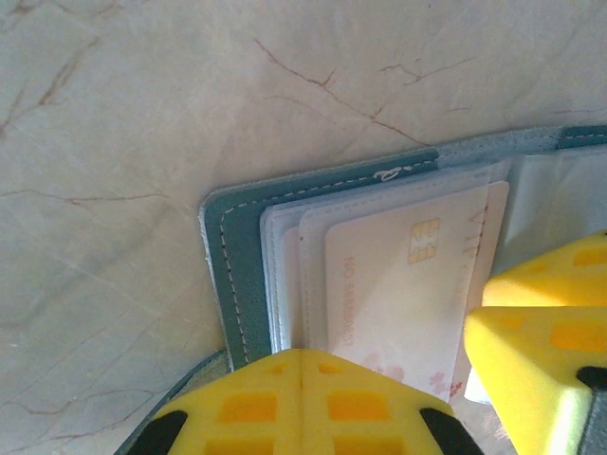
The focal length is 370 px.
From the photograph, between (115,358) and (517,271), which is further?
(517,271)

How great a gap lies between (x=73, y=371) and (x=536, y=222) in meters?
0.125

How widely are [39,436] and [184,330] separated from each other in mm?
38

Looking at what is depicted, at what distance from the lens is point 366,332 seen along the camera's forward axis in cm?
9.7

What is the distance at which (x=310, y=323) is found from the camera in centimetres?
8.9

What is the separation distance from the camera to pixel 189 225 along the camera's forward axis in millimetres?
75

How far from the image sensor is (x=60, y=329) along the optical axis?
7.3cm

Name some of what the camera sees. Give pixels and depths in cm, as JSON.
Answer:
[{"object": "pale credit card", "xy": [398, 285], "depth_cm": 9.6}]

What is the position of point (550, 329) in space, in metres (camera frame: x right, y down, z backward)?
(0.056, 0.023, -0.082)

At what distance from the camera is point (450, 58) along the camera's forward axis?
85 mm

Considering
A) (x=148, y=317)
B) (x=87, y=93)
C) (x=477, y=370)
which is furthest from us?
(x=477, y=370)

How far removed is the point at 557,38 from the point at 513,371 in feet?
0.280

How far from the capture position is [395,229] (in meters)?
0.089

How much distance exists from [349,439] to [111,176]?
59 mm

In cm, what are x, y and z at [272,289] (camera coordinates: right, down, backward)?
(-0.6, 1.4, -8.4)

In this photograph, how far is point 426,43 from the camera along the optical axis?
81 mm

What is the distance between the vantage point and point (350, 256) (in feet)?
0.282

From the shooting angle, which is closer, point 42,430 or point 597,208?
point 42,430
